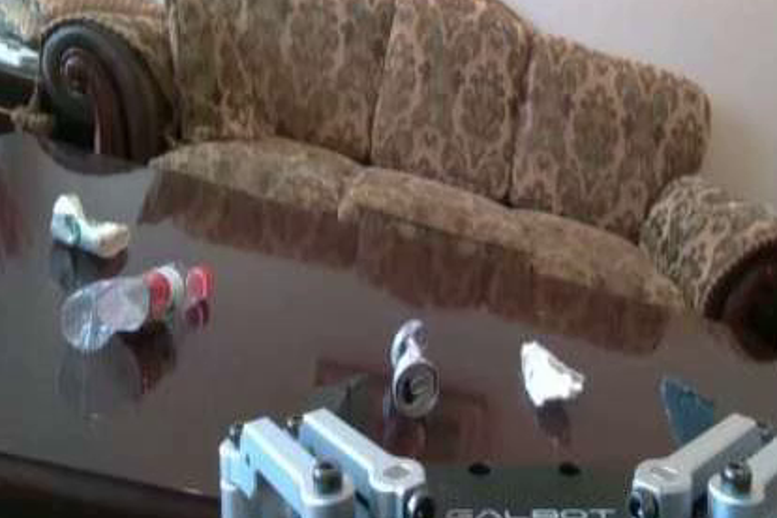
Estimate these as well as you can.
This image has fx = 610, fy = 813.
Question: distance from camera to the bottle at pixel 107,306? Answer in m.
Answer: 0.680 m

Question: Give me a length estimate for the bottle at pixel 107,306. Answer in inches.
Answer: 7.7 in

